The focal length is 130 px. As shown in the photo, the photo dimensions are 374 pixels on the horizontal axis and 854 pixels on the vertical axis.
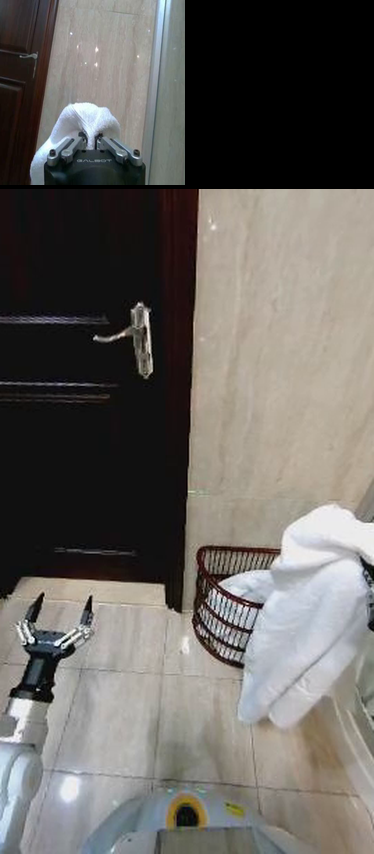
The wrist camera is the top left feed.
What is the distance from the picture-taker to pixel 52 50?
2.075 ft

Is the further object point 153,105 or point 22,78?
point 22,78

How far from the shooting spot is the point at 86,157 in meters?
0.133

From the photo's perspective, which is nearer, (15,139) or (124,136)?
(124,136)

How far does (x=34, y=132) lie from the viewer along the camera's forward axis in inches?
22.96

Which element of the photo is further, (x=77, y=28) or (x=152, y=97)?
(x=77, y=28)

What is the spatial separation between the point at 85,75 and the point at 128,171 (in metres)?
0.504

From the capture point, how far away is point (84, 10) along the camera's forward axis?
64.3 centimetres

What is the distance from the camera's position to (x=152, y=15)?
612 mm

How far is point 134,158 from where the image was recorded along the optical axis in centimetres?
12.8

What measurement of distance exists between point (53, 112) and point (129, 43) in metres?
0.443

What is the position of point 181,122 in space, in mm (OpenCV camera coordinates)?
(372, 93, 541)

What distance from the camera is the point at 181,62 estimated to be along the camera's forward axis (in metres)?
0.577

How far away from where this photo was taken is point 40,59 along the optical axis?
24.58 inches

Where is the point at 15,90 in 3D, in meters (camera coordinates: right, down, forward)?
(-0.471, -0.012, 0.730)

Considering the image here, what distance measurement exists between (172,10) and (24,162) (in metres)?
0.859

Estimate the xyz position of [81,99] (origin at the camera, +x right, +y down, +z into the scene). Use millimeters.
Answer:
(-51, 26, 595)

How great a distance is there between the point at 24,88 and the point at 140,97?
645 mm

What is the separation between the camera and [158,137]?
20.51 inches

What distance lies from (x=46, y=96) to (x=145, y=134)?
469 millimetres

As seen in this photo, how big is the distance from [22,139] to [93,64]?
52.3 cm
